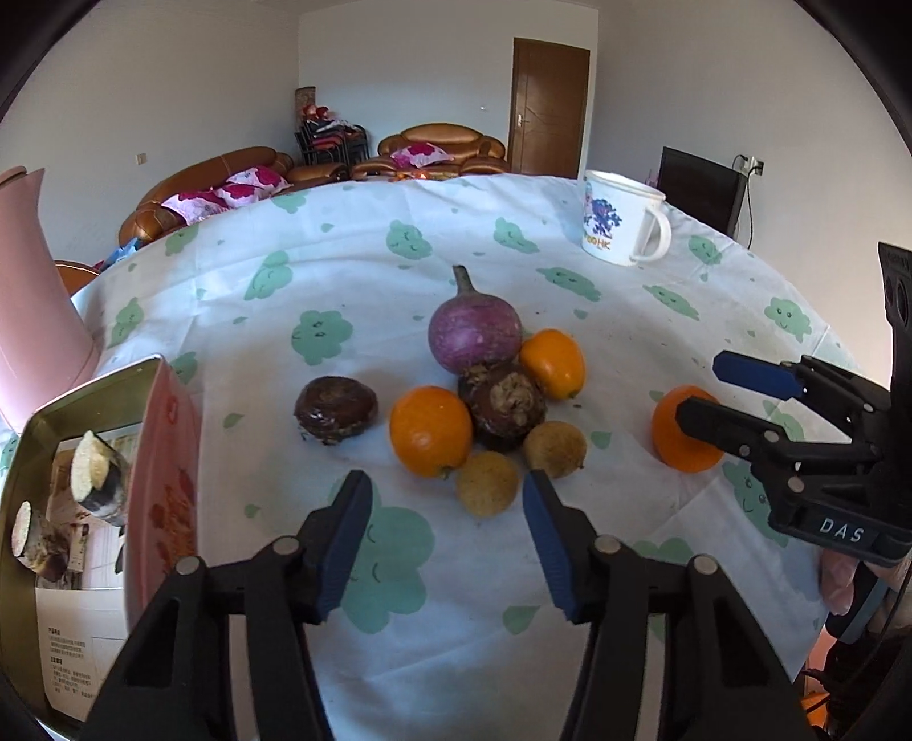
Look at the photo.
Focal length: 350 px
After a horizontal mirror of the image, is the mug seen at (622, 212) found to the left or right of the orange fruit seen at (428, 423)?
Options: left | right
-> left
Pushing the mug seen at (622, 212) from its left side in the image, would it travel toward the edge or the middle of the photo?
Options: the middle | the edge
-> the edge
